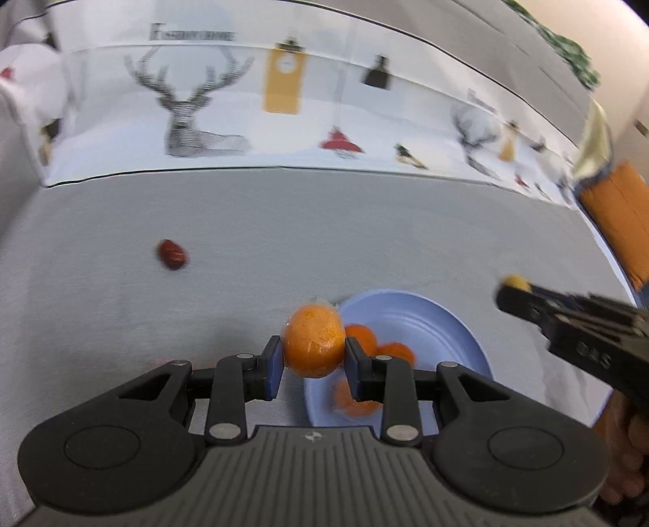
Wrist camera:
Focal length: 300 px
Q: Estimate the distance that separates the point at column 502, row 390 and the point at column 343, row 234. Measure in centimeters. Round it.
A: 29 centimeters
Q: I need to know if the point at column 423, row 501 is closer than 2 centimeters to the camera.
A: no
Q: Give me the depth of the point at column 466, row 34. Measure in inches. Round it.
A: 16 inches
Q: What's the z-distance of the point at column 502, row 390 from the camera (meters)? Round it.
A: 0.07 meters
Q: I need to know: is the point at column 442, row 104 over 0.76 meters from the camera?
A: no
